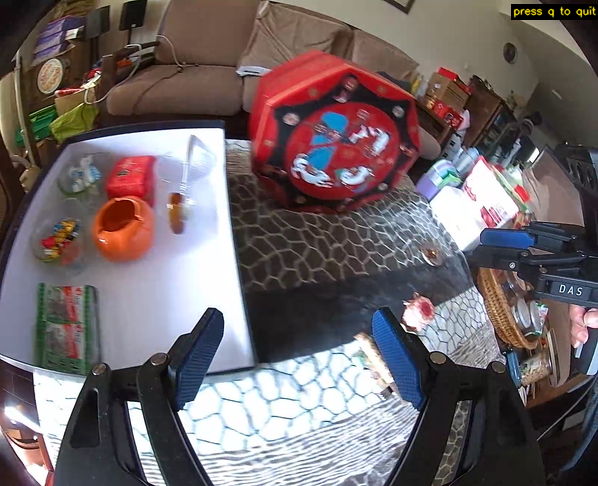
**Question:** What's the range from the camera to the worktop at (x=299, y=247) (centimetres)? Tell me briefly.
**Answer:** Roughly 34.8 centimetres.

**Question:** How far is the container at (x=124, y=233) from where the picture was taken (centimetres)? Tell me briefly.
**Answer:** Around 20.4 centimetres.

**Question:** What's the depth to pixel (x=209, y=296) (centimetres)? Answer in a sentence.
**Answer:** Its depth is about 25.8 centimetres.

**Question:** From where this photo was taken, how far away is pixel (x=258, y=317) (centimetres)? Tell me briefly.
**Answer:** 26.5 centimetres from the camera.

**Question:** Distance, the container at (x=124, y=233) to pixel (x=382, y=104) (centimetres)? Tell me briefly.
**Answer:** Estimated: 34.8 centimetres.

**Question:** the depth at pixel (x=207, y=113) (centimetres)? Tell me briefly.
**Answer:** Looks like 75.7 centimetres.

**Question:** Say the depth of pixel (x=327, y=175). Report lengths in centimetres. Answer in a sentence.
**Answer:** The depth is 33.2 centimetres.

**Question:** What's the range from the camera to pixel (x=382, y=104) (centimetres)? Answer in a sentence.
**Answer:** That's 23.9 centimetres.

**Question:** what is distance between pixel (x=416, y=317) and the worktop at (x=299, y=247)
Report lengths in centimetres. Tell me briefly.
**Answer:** About 20.6 centimetres.

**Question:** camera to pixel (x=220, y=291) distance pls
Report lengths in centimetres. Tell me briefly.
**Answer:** 26.7 centimetres or so.

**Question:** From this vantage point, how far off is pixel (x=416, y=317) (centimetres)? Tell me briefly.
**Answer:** Depth: 29.9 centimetres.

